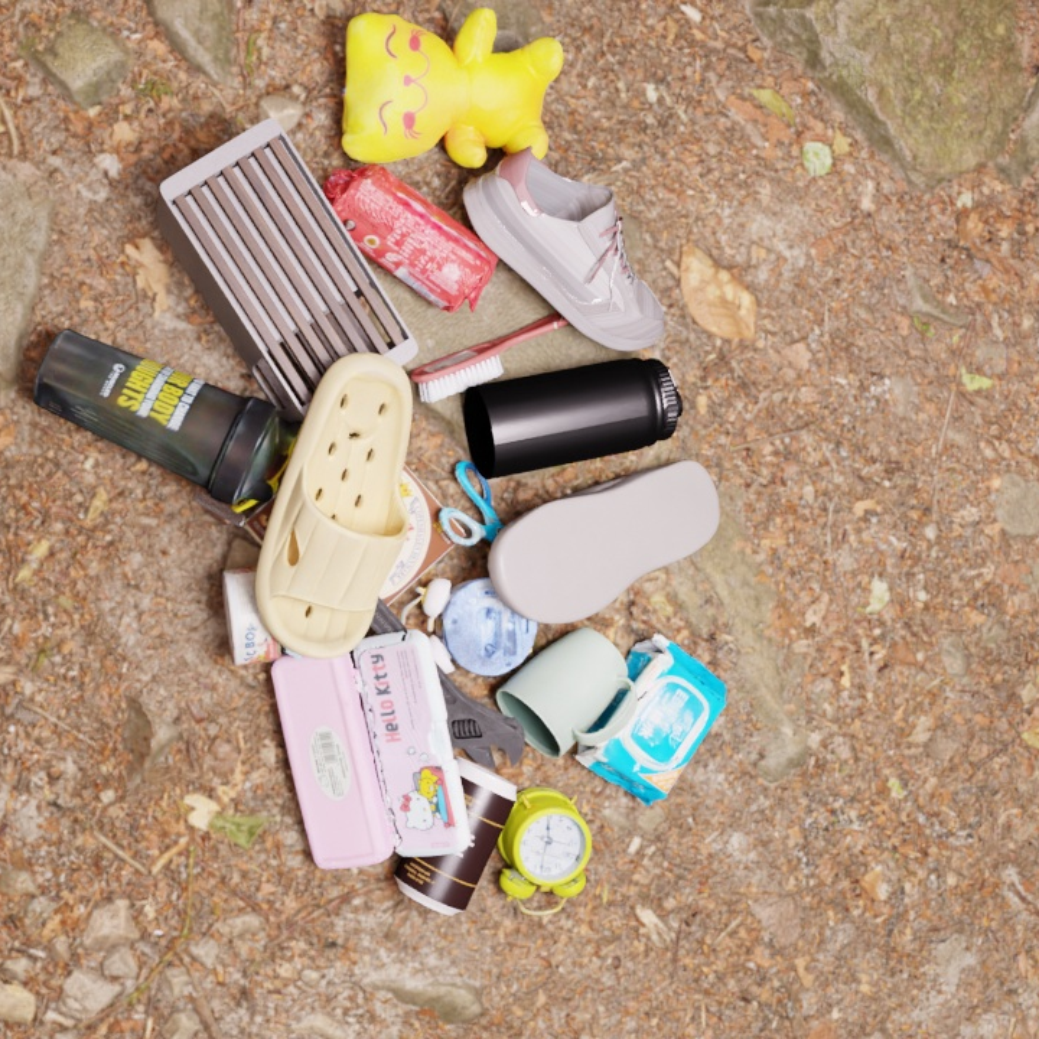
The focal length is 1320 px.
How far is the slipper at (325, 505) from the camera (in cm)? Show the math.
Opposite edges: (396, 361), (292, 651)
Actual span across the line of sight ~ 25.1 cm
Span in the image = sqrt((396 - 292)**2 + (651 - 361)**2) = 308 px
Distance from the camera = focal length * actual span / span in the image = 1320 * 25.1 / 308 = 107.6 cm
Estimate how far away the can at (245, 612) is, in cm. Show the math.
Opposite edges: (241, 569), (258, 663)
Actual span across the line of sight ~ 8.3 cm
Span in the image = sqrt((258 - 241)**2 + (663 - 569)**2) = 96 px
Distance from the camera = focal length * actual span / span in the image = 1320 * 8.3 / 96 = 114.1 cm
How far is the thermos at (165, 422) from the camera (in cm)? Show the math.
Opposite edges: (49, 347), (278, 471)
Actual span across the line of sight ~ 22.3 cm
Span in the image = sqrt((278 - 49)**2 + (471 - 347)**2) = 260 px
Distance from the camera = focal length * actual span / span in the image = 1320 * 22.3 / 260 = 113.2 cm
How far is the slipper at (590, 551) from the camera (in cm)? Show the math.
Opposite edges: (496, 592), (713, 483)
Actual span across the line of sight ~ 22.6 cm
Span in the image = sqrt((713 - 496)**2 + (592 - 483)**2) = 243 px
Distance from the camera = focal length * actual span / span in the image = 1320 * 22.6 / 243 = 122.8 cm
